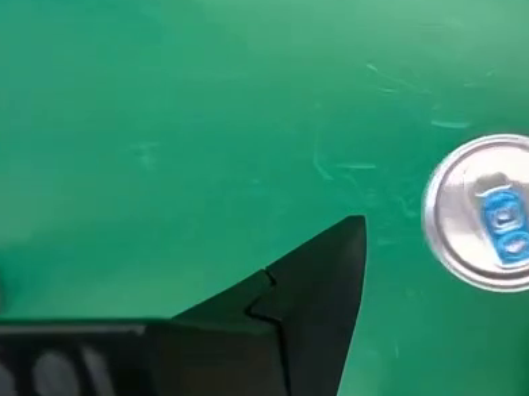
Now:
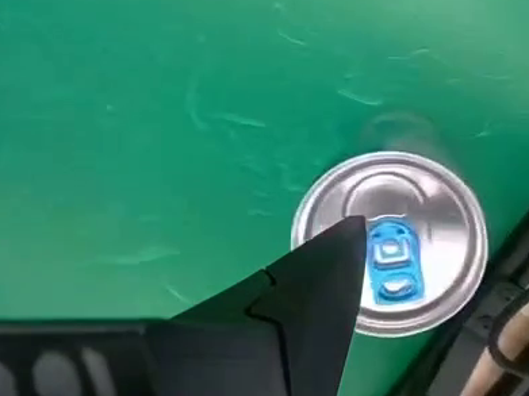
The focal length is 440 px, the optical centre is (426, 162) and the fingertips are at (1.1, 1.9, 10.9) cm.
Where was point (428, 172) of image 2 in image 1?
[519, 147]
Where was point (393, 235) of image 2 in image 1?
[504, 203]
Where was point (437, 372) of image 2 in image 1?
out of view
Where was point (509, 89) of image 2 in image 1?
out of view
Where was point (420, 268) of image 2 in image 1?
[528, 231]
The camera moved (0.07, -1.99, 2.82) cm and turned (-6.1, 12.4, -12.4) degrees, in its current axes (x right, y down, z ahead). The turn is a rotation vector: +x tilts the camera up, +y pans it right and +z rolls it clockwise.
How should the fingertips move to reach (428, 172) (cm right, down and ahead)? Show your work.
In image 1: (519, 147)
Lens distortion: small
Corrected for the turn = (519, 147) rotated by (6.1, -12.4, 12.4) degrees = (429, 111)
Parallax in y = 111 - 172 = -61 px
Pixels from centre = 111 - 162 = -51 px
Depth = (focal length * move down - pixels from centre * move ahead) / parallax = (440 * (-1.99) - (-51) * 2.82) / (-61) = (-875.6 - (-143.82)) / (-61) = -731.78 / (-61) = 12.0 cm
Right of the camera = (x - centre x) * depth / focal length = (428 - 426) * 12.0 / 440 = 0.1 cm
Down from the camera = (y - centre y) * depth / focal length = (172 - 162) * 12.0 / 440 = 0.3 cm
Offset = (right, down, depth) - fingertips = (0.1, 0.3, 12.0) - (1.1, 1.9, 10.9) = (-1.0, -1.6, 1.1) cm
Between the fingers? no
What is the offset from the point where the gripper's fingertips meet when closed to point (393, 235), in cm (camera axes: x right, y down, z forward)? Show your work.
In image 1: (504, 203)
Lens distortion: small
Corrected for the turn = (504, 203) rotated by (6.1, -12.4, 12.4) degrees = (403, 161)
Parallax in y = 161 - 235 = -74 px
Pixels from centre = 161 - 162 = -1 px
Depth = (focal length * move down - pixels from centre * move ahead) / parallax = (440 * (-1.99) - (-1) * 2.82) / (-74) = (-875.6 - (-2.82)) / (-74) = -872.78 / (-74) = 11.8 cm
Right of the camera = (x - centre x) * depth / focal length = (393 - 426) * 11.8 / 440 = -0.9 cm
Down from the camera = (y - centre y) * depth / focal length = (235 - 162) * 11.8 / 440 = 2.0 cm
Offset = (right, down, depth) - fingertips = (-0.9, 2.0, 11.8) - (1.1, 1.9, 10.9) = (-2.0, 0.1, 0.9) cm
Between the fingers? maybe
